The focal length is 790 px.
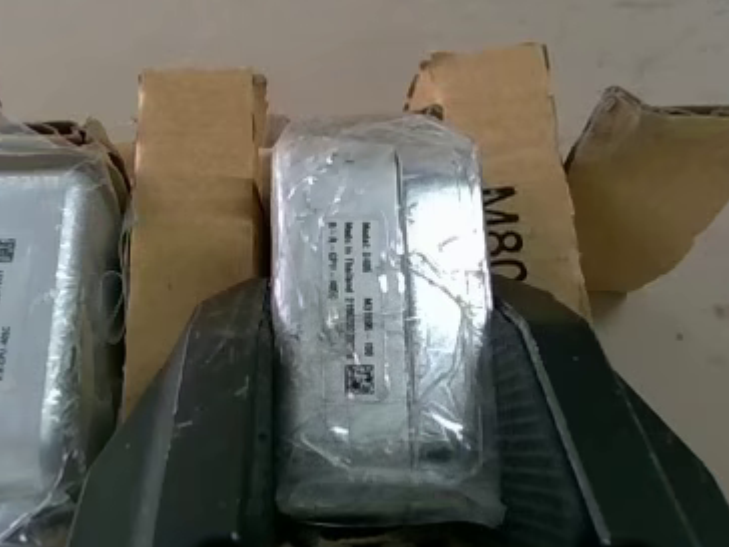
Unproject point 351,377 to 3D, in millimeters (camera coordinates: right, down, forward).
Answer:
(-1, 10, 78)

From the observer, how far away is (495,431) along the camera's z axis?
7.8cm

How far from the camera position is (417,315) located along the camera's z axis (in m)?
0.081

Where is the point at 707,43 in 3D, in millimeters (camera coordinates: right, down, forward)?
(70, -47, 165)

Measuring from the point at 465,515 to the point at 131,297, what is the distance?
0.171 ft

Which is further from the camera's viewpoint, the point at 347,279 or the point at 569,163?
the point at 569,163

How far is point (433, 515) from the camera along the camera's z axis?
0.245 feet

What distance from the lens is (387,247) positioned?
0.084 m

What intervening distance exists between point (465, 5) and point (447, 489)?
0.385ft

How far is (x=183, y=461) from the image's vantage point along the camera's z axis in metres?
0.065

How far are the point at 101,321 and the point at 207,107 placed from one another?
3.6 cm

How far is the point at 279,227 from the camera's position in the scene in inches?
3.36

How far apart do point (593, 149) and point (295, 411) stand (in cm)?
6.0

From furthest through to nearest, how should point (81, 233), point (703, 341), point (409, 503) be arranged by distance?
point (703, 341) > point (81, 233) > point (409, 503)

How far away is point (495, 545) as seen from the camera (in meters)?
0.077

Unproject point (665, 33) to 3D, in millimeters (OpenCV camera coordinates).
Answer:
(61, -49, 165)

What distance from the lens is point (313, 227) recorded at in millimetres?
84

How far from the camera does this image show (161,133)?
110 mm

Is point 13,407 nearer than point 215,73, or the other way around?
point 13,407

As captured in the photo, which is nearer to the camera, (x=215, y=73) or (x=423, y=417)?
(x=423, y=417)

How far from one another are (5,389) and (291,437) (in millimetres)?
34

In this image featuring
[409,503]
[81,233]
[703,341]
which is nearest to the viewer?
[409,503]
